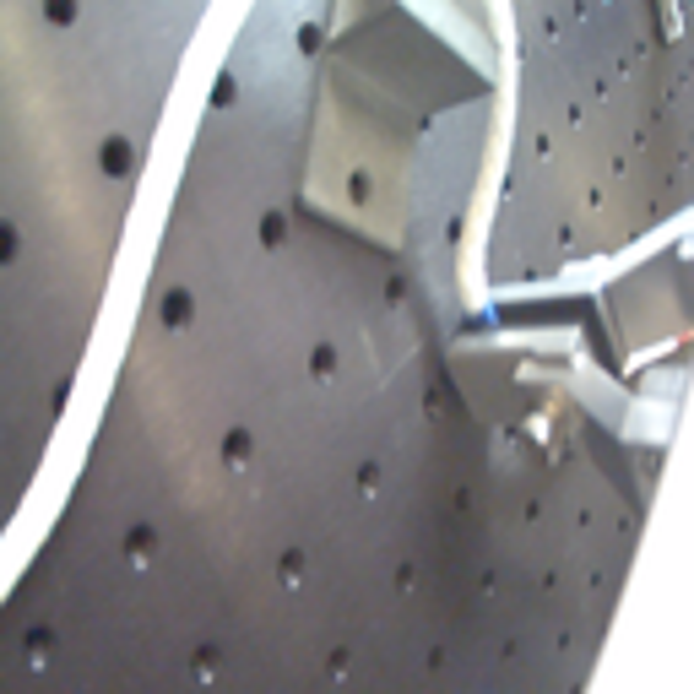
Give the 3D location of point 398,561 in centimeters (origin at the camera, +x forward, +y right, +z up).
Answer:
(14.0, 1.2, -4.0)

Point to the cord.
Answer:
[468,230]

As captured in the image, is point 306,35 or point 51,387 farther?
point 306,35

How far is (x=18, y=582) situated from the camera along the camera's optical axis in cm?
8.7

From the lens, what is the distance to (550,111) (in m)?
0.177

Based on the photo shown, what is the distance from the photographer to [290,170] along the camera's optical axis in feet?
0.391

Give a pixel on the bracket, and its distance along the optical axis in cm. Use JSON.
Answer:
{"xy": [382, 121], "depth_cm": 13.0}

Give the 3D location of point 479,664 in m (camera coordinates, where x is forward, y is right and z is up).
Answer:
(0.161, 0.039, -0.072)

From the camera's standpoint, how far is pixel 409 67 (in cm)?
11.9

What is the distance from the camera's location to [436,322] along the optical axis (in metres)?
0.146

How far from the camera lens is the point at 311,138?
11.9 centimetres

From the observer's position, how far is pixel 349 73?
124mm

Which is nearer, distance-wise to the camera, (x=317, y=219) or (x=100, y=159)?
(x=100, y=159)

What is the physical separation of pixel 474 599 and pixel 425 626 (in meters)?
0.020

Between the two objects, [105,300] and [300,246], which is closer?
[105,300]

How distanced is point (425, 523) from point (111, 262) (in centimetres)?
9.1

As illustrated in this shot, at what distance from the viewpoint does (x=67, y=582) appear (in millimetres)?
93

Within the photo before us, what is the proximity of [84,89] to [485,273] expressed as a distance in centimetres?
11.0

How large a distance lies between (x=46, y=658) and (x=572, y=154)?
19.0cm
